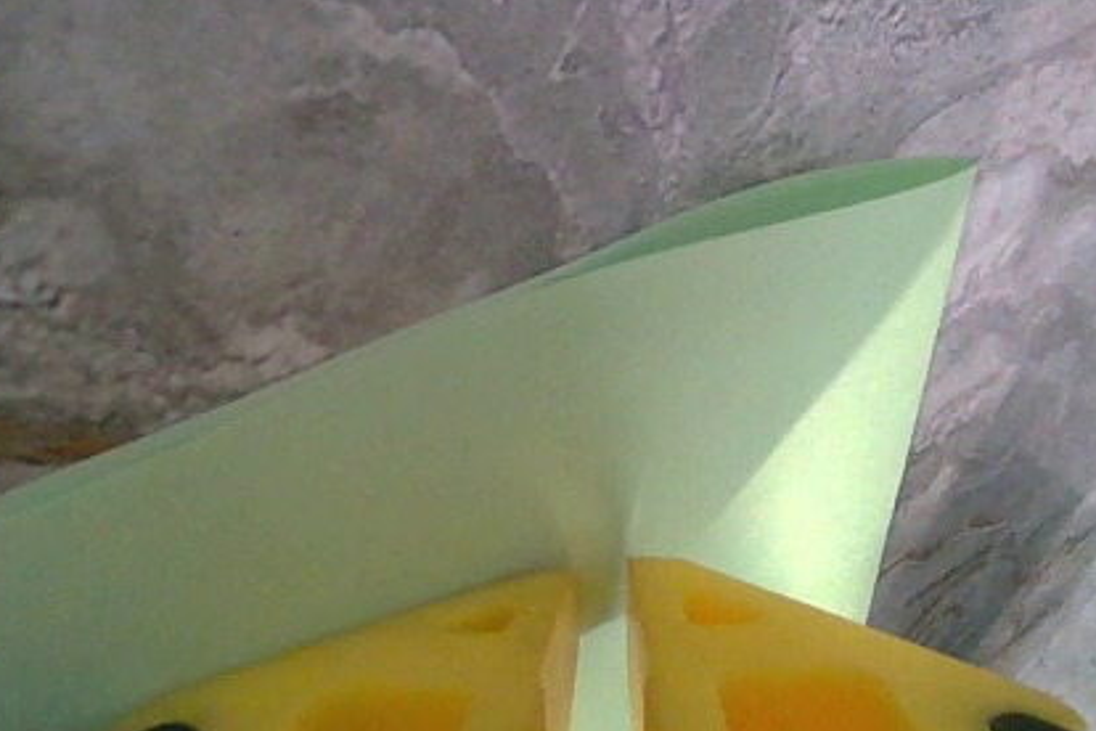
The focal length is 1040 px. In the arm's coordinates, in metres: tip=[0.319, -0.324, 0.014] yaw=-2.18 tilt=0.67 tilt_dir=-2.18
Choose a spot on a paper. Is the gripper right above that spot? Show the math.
Paper: pixel (506, 464)
Where the gripper would land: (583, 614)
Error right in the image ≈ -0.008 m
Error up in the image ≈ 0.020 m
Image right, in the arm's axes = (cos(yaw), sin(yaw)) = (cos(-2.18), sin(-2.18)) = (-0.572, -0.820)
Image up, in the arm's axes = (-sin(yaw), cos(yaw)) = (0.820, -0.572)
Move = error right * image right + error up * image up = -0.008 * (-0.572, -0.820) + 0.020 * (0.820, -0.572) = (0.021, -0.005) m
Goal = tip + move = (0.319, -0.324) + (0.021, -0.005) = (0.340, -0.329) m
Distance to move = sqrt(0.021^2 + (-0.005)^2) = 0.022 m
Lined up (within 0.02 m)? 0.022 >= 0.02, so no
